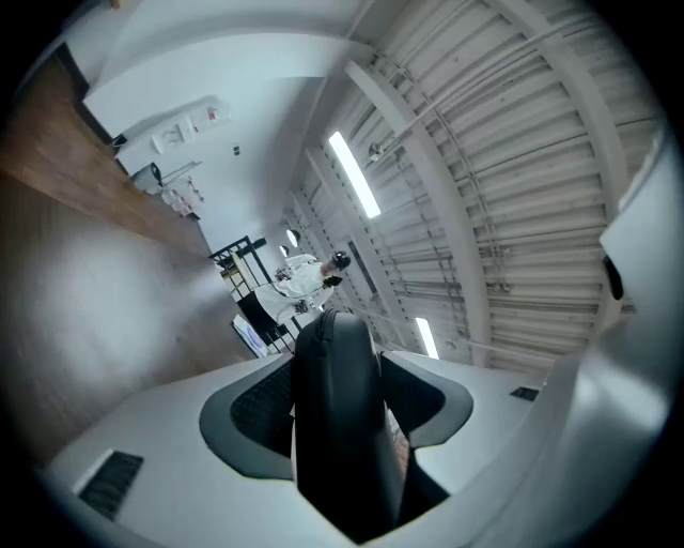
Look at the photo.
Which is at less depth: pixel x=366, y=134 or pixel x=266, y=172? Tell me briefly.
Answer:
The closer one is pixel x=366, y=134.
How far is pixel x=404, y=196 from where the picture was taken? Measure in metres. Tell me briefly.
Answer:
2.14 metres.
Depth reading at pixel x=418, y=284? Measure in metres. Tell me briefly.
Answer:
Maybe 2.86 metres.
